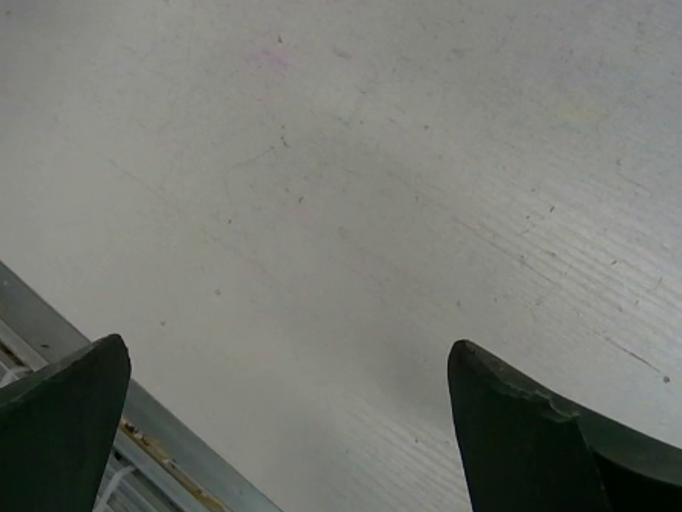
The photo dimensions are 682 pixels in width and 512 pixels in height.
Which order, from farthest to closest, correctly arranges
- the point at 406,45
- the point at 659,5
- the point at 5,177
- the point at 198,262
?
1. the point at 5,177
2. the point at 198,262
3. the point at 406,45
4. the point at 659,5

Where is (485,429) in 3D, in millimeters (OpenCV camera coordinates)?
(29, 35, 121)

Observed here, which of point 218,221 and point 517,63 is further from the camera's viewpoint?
point 218,221

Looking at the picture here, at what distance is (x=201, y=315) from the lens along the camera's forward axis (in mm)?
322

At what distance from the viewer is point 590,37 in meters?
0.28

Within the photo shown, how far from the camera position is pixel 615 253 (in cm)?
26.3

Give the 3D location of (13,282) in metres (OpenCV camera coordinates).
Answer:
(-0.208, 0.017, 0.368)

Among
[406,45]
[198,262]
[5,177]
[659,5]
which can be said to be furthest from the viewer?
[5,177]

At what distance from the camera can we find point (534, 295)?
271 millimetres

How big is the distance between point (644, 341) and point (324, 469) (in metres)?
0.16

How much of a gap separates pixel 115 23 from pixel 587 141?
27.8 cm

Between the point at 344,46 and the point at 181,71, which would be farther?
the point at 181,71

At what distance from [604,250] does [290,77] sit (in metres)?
0.18

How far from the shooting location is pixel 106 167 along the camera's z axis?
0.35m

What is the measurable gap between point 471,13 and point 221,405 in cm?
23.3

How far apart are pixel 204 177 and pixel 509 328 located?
179 mm

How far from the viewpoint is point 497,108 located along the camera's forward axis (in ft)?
0.94

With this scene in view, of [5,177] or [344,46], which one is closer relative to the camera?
[344,46]

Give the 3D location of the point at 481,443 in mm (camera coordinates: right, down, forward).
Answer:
(29, 39, 123)

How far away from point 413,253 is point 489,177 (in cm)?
5.0

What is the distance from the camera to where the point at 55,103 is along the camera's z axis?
1.220 ft

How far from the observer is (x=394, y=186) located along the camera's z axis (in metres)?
0.30

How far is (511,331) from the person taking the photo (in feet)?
0.89
